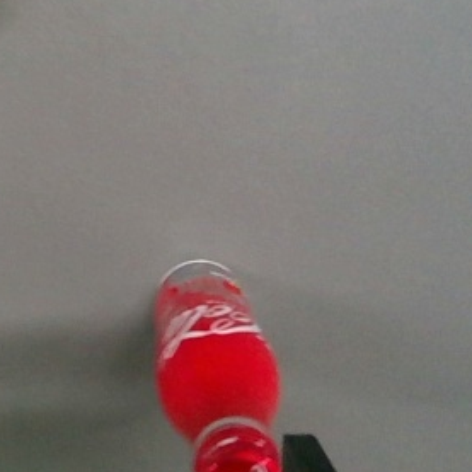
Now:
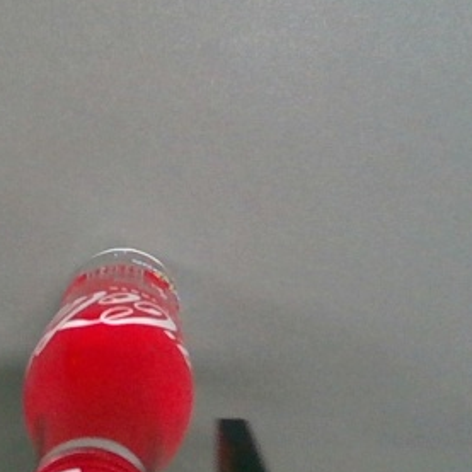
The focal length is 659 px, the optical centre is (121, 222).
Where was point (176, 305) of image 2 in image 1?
[249, 306]
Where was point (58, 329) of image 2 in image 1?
[182, 339]
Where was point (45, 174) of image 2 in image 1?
[130, 204]
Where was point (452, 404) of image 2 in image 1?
[465, 370]
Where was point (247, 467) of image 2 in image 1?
on the gripper
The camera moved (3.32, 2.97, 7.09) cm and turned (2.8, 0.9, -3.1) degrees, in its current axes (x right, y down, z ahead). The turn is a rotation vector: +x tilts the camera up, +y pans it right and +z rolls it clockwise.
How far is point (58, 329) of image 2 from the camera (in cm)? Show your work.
In image 1: (182, 339)
Lens distortion: small
Without the rotation = (182, 339) rotated by (-2.8, -0.9, 3.1) degrees = (165, 375)
Shift in x = 165 - 58 = 107 px
Pixels from centre = 165 - 121 = 44 px
Depth = (focal length · move right - pixels from centre · move ahead) / shift = (659 · 3.32 - 44 · 7.09) / 107 = (2187.88 - 311.96) / 107 = 1875.92 / 107 = 17.5 cm
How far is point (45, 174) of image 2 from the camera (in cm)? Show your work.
In image 1: (130, 204)
Lens distortion: small
Without the rotation = (130, 204) rotated by (-2.8, -0.9, 3.1) degrees = (120, 236)
Shift in x = 120 - 45 = 75 px
Pixels from centre = 120 - 121 = -1 px
Depth = (focal length · move right - pixels from centre · move ahead) / shift = (659 · 3.32 - (-1) · 7.09) / 75 = (2187.88 - (-7.09)) / 75 = 2194.97 / 75 = 29.3 cm
